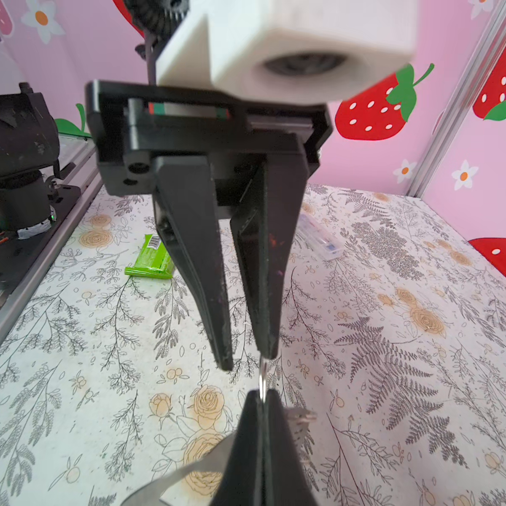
Q1. How close are the fingertips to the green packet located at (154, 264), distance-wise?
A1. About 282 mm.

